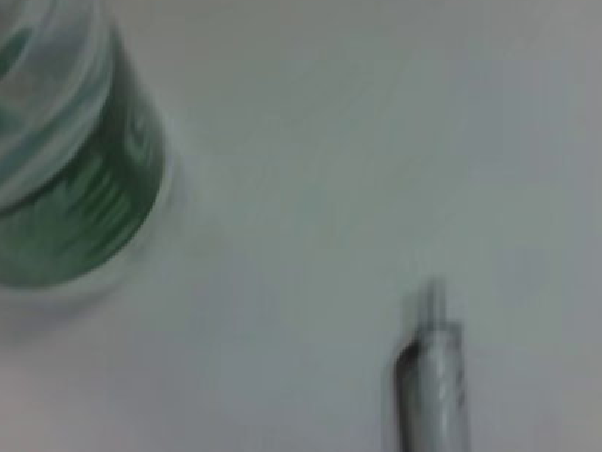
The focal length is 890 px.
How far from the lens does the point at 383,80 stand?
23.7 cm

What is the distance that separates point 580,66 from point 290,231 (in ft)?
0.286

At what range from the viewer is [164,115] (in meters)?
0.236

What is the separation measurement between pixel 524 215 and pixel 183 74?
96 mm

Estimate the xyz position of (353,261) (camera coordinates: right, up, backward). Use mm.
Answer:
(13, -9, -225)

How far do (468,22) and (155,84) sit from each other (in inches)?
3.35

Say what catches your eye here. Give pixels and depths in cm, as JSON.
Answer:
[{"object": "bottle", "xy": [0, 122], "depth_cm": 13.2}]

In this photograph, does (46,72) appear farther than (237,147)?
No

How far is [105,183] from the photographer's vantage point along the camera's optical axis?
6.51 inches

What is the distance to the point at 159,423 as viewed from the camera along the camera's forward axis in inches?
8.49

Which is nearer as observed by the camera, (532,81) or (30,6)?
(30,6)

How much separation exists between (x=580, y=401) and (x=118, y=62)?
0.134 meters

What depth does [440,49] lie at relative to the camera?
240 mm

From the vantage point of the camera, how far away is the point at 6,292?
19.6 centimetres

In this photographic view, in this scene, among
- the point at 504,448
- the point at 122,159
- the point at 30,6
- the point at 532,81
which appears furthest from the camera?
the point at 532,81

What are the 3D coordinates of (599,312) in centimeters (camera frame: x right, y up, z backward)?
(7.2, -2.1, -22.1)

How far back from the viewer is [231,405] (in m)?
0.216

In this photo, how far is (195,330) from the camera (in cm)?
22.1
